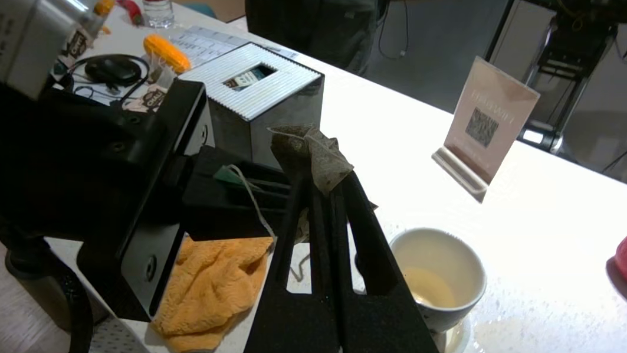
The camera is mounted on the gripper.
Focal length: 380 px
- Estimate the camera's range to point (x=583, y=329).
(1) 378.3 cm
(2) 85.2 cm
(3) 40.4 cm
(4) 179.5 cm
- 3
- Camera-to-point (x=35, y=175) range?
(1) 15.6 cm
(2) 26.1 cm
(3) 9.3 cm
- 1
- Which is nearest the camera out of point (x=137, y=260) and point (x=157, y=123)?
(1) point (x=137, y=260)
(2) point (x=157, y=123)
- 1
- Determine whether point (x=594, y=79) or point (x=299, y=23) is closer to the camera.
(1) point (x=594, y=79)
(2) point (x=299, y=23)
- 2
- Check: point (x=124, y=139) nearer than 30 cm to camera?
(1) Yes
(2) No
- 1
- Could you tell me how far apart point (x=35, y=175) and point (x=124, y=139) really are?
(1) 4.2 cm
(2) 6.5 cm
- 1
